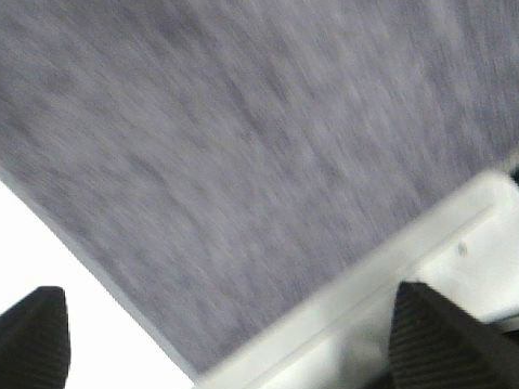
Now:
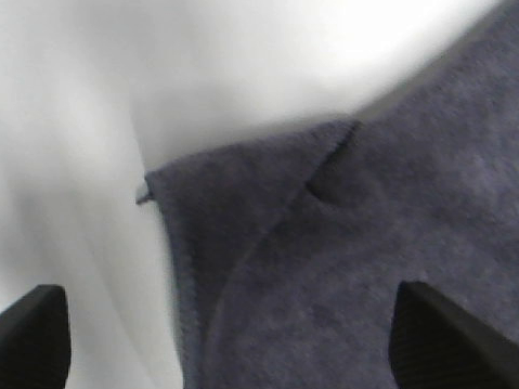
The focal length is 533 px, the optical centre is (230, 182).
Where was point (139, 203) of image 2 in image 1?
out of view
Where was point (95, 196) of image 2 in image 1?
out of view
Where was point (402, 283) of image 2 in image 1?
on the gripper
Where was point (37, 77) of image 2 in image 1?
out of view
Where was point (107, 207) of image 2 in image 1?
out of view
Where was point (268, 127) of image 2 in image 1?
out of view
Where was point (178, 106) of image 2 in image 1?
out of view
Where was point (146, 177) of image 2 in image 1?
out of view
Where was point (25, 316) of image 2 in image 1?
on the gripper
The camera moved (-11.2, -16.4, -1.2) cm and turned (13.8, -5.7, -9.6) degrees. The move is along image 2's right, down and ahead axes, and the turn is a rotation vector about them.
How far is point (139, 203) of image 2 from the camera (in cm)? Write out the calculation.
In image 1: out of view, so can't triangulate
Estimated depth ≈ 19.3 cm
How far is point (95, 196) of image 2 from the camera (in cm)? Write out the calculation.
In image 1: out of view, so can't triangulate
Estimated depth ≈ 19.0 cm
